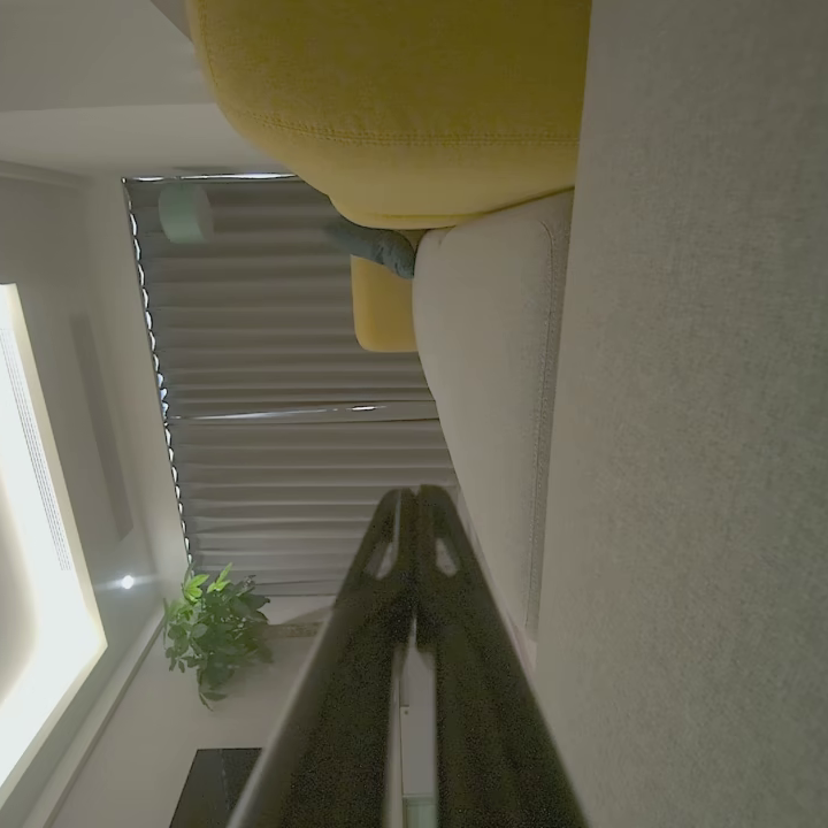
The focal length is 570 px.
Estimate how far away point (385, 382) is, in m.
4.004
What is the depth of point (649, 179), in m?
0.247
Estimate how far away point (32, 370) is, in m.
2.939
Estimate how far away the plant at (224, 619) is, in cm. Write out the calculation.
Actual span ≈ 72.5 cm
Edges: (169, 665), (255, 594)
Apparent span = √((255 - 169)² + (665 - 594)²) = 112 px
Distance = focal length · actual span / apparent span = 570 · 72.5 / 112 = 369.0 cm
